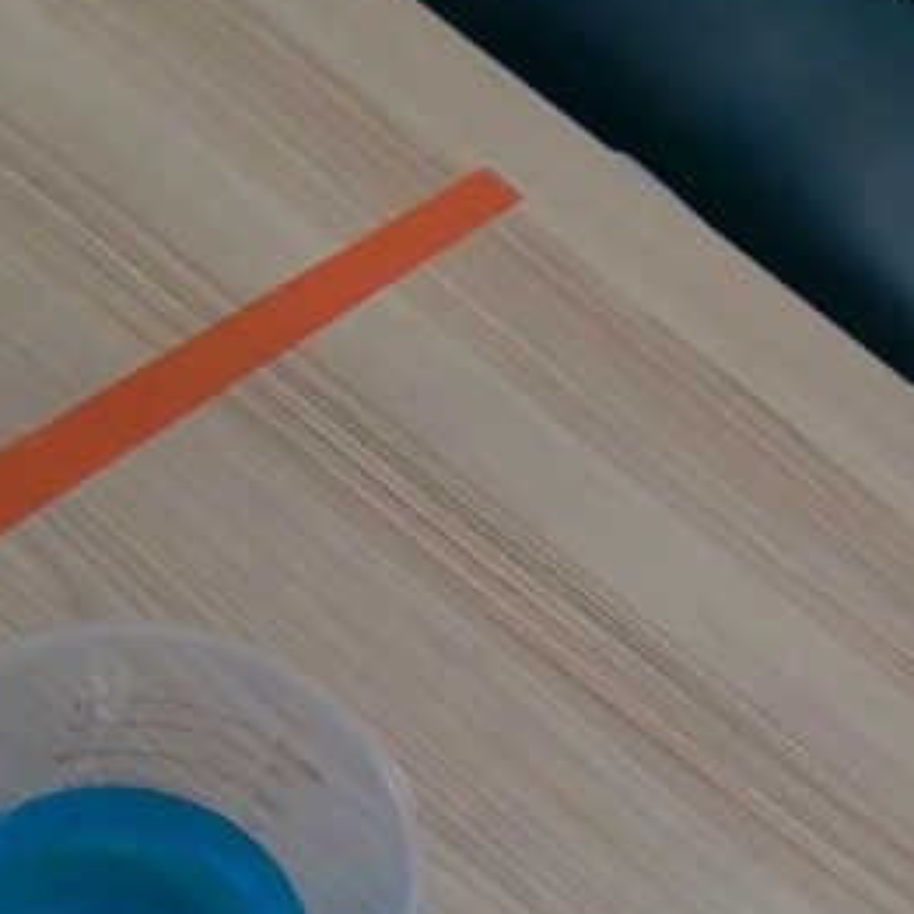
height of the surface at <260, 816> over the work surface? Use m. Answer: Its height is 0.045 metres.
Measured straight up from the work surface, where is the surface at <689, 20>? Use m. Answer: It's 0.024 metres up.
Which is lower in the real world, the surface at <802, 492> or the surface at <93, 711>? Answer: It's the surface at <802, 492>.
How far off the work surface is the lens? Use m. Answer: It's 0.312 metres up.
